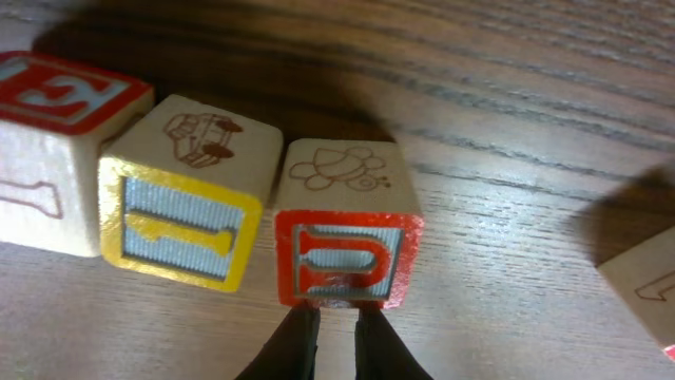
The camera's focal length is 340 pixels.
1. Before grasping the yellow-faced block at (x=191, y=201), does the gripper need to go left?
yes
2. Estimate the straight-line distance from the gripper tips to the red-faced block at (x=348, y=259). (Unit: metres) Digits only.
0.028
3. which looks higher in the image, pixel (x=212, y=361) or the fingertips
the fingertips
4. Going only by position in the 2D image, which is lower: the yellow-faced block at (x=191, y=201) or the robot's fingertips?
the robot's fingertips
